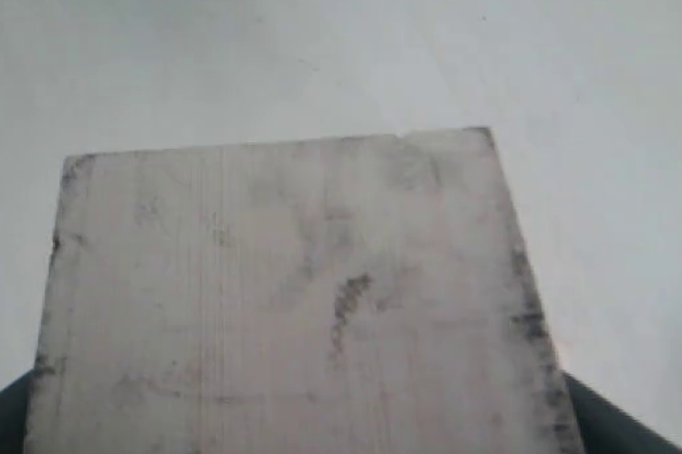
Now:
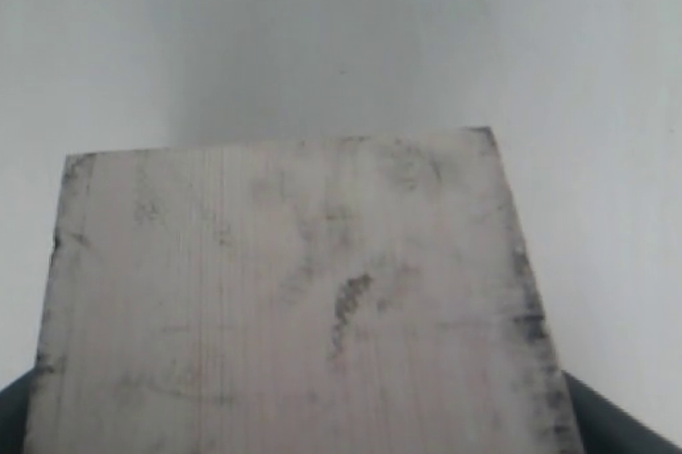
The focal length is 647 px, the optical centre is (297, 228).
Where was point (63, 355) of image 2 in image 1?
moved
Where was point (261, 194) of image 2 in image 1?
moved
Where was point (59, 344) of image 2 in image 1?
moved
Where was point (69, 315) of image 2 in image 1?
moved
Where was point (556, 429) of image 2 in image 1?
on the gripper
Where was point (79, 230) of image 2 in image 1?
moved
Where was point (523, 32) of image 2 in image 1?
[429, 113]
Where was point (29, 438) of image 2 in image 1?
on the gripper
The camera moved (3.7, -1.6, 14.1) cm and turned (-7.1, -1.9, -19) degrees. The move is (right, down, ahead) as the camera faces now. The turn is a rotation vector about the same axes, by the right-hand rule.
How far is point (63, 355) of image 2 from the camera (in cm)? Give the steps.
Match in image 1: it moved, so can't triangulate
Estimated depth ≈ 9.1 cm
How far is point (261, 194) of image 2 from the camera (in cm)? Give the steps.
Match in image 1: it moved, so can't triangulate
Estimated depth ≈ 10.2 cm
